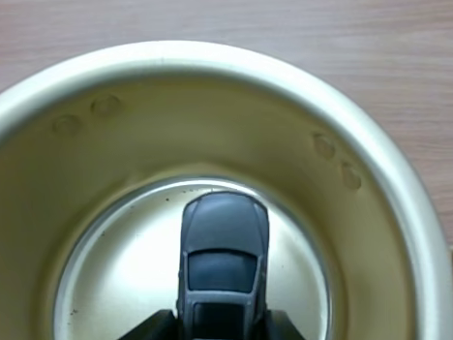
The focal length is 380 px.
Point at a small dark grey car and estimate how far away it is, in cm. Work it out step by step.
Location: (222, 267)
Edges: (177, 303), (264, 308)
Size in the image = √((264 − 177)² + (308 − 303)²) = 87 px
Physical size ≈ 2.5 cm
Depth = focal length × physical size / size in the image = 380 × 2.5 / 87 = 10.9 cm
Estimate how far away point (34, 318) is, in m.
0.157
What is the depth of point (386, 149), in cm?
11.7
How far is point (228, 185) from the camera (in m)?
0.183
